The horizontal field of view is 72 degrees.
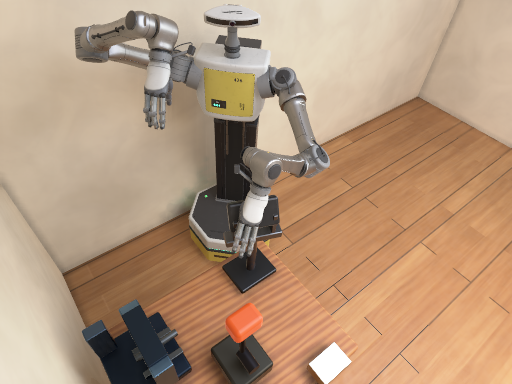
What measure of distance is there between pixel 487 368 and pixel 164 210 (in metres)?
2.151

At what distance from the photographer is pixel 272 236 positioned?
4.024 ft

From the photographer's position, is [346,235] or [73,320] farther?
[346,235]

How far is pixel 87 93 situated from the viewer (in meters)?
1.617

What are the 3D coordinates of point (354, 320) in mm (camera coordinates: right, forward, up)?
(587, 2113, -766)

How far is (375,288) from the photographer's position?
7.428 feet

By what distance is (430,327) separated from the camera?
6.917 ft

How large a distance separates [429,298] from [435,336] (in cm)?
24.2

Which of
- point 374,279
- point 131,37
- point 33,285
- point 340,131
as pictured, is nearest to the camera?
point 131,37

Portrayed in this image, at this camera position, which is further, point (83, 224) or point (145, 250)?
point (145, 250)

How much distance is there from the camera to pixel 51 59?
144.0 centimetres

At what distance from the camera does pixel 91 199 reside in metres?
2.004

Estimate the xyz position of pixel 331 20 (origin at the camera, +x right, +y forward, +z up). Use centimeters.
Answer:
(49.2, 230.9, 111.7)

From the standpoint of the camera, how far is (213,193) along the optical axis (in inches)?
94.42

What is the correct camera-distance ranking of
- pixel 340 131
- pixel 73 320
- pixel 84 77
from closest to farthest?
1. pixel 84 77
2. pixel 73 320
3. pixel 340 131

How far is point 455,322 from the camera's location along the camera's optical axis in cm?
213.8

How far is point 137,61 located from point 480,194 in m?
2.810

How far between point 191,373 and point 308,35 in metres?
2.016

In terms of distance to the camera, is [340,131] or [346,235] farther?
[340,131]

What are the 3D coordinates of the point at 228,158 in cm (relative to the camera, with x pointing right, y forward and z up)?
(-16.0, 207.0, 19.6)

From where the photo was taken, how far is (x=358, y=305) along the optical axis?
2179 mm

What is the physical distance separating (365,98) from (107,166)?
7.601 feet

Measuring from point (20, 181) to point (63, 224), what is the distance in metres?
0.390
